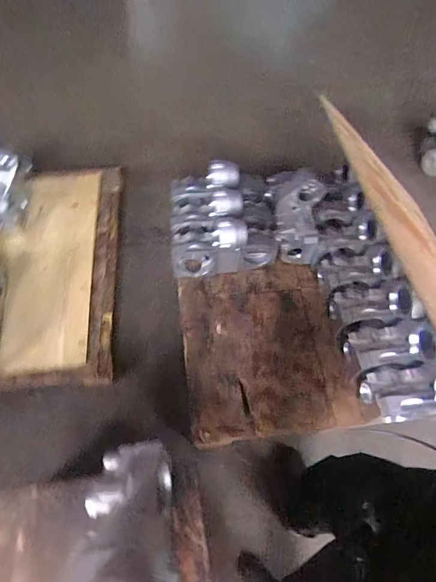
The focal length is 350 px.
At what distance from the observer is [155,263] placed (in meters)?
1.608

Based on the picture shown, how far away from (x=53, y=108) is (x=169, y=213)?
641mm

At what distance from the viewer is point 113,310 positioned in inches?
55.47

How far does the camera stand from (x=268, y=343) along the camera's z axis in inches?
52.84

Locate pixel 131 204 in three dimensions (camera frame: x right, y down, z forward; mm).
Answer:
(-394, -394, 1584)

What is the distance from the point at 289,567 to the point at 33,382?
106.2 centimetres

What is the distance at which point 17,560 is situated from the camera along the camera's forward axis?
705 mm

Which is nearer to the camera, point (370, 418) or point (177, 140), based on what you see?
point (370, 418)

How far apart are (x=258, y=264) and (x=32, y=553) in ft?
3.610

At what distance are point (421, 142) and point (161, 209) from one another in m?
1.094

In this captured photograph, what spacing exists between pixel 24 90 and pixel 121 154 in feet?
1.547

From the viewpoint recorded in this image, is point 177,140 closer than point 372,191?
No

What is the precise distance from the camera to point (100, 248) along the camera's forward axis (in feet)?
4.741

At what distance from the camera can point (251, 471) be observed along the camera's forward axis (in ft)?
4.001

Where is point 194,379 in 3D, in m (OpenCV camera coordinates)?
(-0.085, 0.322, 1.271)

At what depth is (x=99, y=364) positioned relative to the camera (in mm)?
1349

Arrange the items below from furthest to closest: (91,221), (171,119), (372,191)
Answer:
(91,221) → (171,119) → (372,191)

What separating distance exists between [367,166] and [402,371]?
25.73 inches

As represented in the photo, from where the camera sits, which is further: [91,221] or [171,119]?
[91,221]

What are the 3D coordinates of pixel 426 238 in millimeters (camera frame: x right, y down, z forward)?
(722, -182, 1199)

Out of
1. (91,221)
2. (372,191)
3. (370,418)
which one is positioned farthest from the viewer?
(91,221)

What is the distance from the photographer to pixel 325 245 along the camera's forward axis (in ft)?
4.263

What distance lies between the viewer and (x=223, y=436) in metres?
1.191
